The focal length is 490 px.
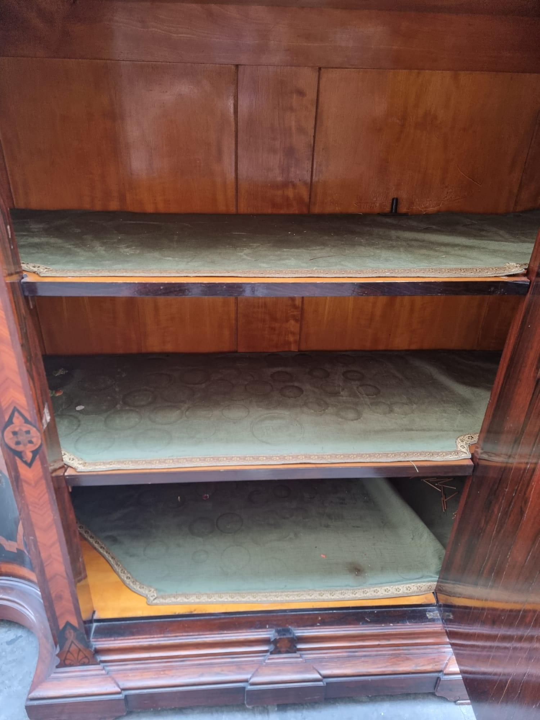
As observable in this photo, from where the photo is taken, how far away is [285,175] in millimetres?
1021

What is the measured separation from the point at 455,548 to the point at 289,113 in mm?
909

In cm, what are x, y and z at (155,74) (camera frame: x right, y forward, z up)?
(-21, 91, 53)

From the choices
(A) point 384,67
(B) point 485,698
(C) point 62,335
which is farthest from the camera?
(C) point 62,335

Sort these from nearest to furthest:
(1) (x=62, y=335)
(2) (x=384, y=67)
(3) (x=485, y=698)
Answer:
(3) (x=485, y=698) → (2) (x=384, y=67) → (1) (x=62, y=335)

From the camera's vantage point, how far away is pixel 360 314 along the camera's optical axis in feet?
3.88

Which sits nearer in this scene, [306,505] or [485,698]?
[485,698]

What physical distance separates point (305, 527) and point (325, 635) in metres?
0.23

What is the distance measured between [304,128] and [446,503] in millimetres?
934

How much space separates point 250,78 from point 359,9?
0.75 ft

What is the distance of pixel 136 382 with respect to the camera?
1051 millimetres

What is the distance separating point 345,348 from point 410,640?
25.7 inches

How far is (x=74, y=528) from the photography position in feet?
2.84

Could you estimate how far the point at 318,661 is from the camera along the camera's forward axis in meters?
0.99

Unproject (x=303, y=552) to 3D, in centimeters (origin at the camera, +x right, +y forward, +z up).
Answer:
(7, 108, -43)

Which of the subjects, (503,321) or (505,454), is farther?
(503,321)

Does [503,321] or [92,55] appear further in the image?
[503,321]

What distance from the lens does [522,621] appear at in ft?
2.14

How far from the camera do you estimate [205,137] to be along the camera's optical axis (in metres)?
0.97

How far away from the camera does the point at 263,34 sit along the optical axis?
899 millimetres

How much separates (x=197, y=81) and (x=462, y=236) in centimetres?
58

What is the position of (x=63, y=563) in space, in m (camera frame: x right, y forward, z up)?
(-0.36, 0.85, -0.36)

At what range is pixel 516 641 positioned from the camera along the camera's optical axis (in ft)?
2.18
